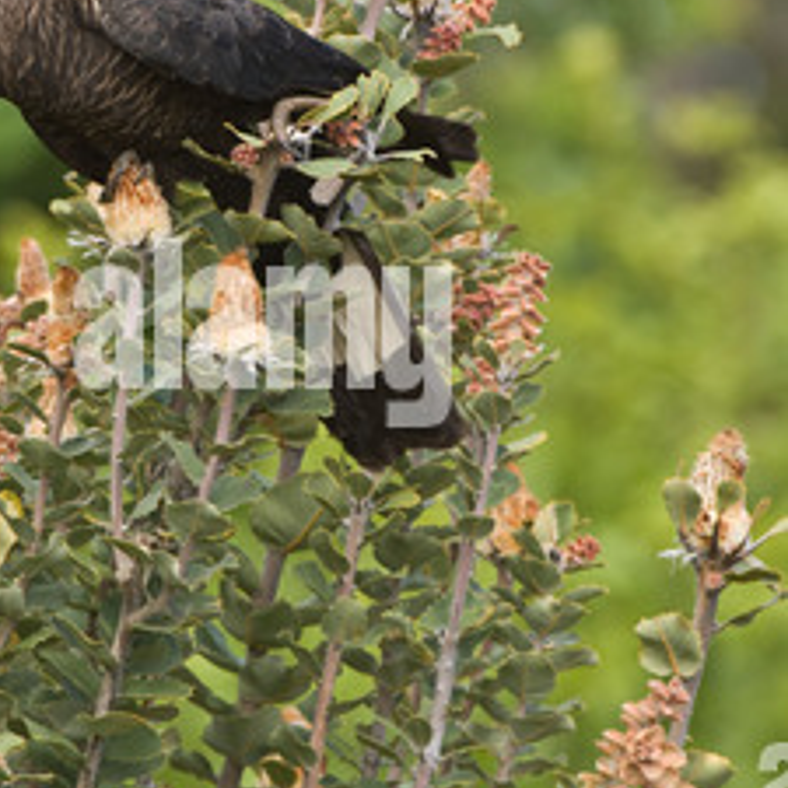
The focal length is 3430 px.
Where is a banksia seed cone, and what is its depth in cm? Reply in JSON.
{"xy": [719, 499], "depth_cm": 183.2}
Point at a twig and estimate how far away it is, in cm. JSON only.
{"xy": [418, 786], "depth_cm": 188.9}
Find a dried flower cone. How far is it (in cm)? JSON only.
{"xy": [649, 772], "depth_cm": 180.8}
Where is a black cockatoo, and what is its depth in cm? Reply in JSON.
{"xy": [148, 106], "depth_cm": 240.6}
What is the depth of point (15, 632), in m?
1.95
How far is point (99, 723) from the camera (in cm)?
183.7
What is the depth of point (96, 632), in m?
1.95
